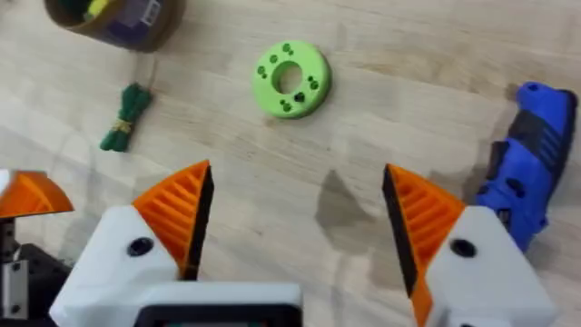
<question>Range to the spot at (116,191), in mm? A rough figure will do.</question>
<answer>474 millimetres</answer>
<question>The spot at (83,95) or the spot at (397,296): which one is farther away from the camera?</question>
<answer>The spot at (83,95)</answer>
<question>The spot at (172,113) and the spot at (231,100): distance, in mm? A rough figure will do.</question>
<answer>94 millimetres</answer>
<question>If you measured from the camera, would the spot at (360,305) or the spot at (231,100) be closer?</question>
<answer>The spot at (360,305)</answer>
